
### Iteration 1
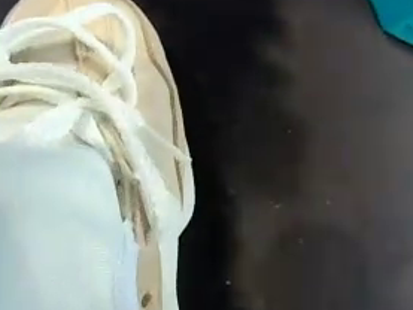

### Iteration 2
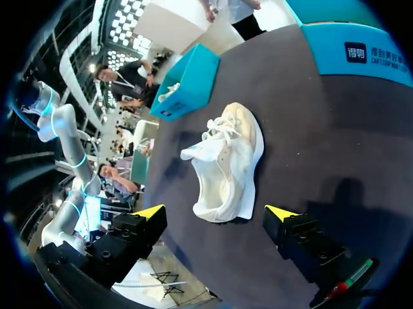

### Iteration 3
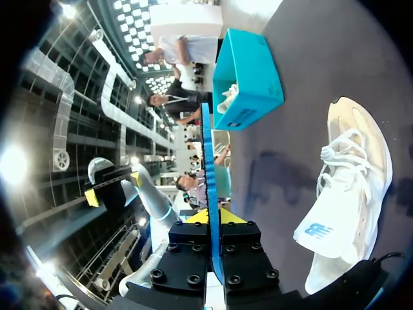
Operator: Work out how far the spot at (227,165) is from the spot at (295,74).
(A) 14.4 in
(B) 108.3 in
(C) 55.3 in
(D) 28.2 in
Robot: C
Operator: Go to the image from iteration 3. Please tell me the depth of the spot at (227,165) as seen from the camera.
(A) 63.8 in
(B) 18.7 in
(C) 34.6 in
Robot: A
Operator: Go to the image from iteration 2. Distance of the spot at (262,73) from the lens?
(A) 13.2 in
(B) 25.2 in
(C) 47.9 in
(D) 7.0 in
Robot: A
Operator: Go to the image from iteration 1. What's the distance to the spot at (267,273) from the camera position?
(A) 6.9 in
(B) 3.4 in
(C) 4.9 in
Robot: A
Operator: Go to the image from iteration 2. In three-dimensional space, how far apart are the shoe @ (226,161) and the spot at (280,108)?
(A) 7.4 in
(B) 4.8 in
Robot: A
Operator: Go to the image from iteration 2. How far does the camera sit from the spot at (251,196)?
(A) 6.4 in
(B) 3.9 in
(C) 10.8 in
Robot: C
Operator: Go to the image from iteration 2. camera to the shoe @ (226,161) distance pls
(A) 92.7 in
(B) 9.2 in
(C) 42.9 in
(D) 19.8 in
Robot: B
